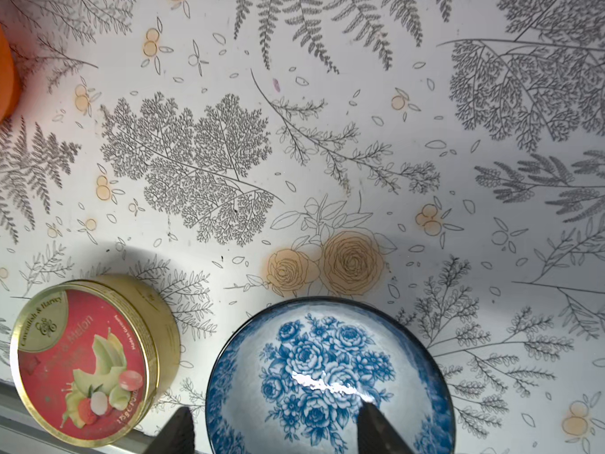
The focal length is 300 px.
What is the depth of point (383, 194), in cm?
18.3
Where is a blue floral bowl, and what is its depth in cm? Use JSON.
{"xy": [320, 353], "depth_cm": 19.0}
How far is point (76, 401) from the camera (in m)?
0.19
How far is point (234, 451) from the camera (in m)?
0.16
